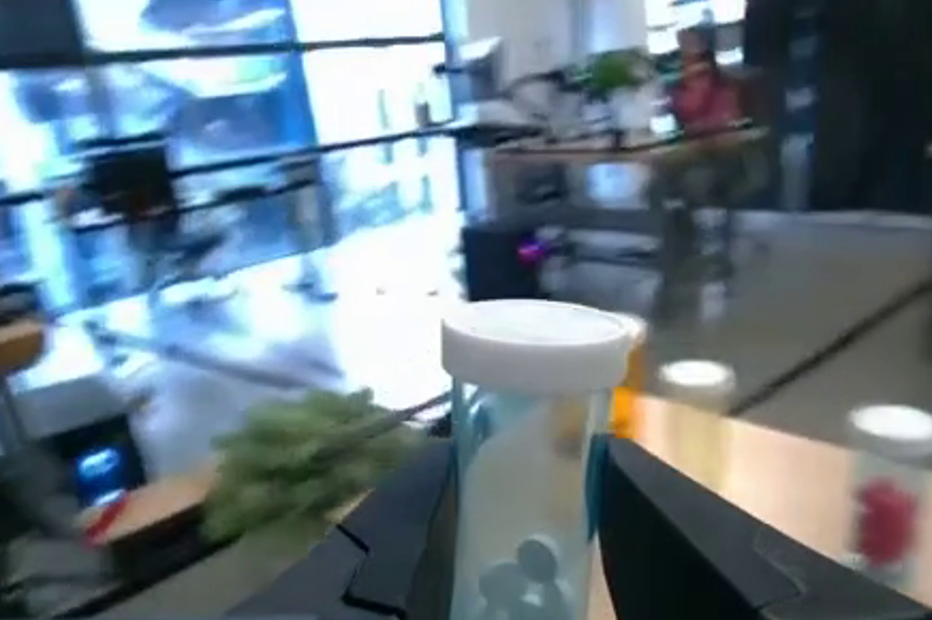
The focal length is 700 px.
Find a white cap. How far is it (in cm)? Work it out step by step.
Location: (524, 347)
Opposite edges: (443, 347), (629, 347)
Apparent size = 629 - 443 = 186 px
True size ~ 2.6 cm
Distance from the camera = focal length * true size / apparent size = 700 * 2.6 / 186 = 9.8 cm
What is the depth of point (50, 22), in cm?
357.9
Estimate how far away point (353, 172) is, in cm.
446.6
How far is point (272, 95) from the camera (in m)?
4.140
